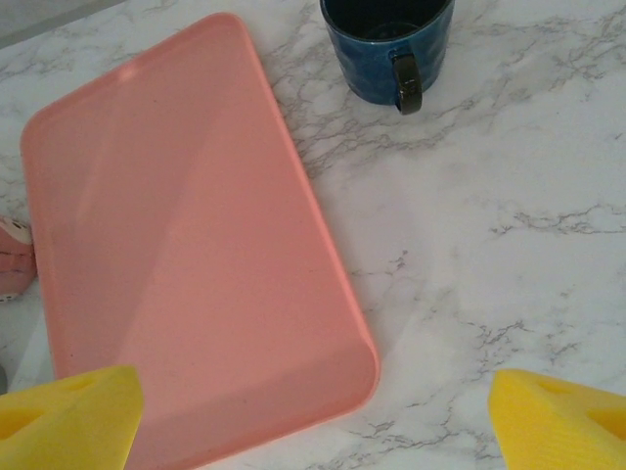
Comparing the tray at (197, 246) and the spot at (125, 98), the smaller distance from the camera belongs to the tray at (197, 246).
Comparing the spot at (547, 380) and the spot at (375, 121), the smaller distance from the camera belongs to the spot at (547, 380).
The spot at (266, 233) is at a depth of thirty-two centimetres.
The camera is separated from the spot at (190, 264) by thirty-three centimetres.
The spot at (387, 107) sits thirty-two centimetres from the camera.
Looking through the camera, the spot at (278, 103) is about thirty-five centimetres away.
